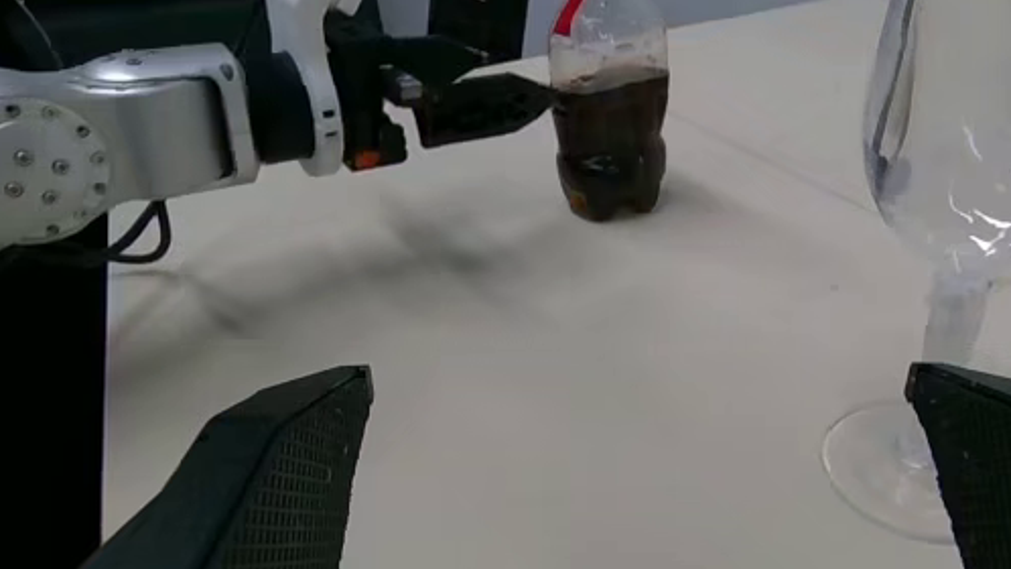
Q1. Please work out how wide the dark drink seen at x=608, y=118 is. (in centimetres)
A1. 5.8 centimetres

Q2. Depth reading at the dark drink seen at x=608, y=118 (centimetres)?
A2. 41.8 centimetres

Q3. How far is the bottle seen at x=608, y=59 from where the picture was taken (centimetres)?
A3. 40.4 centimetres

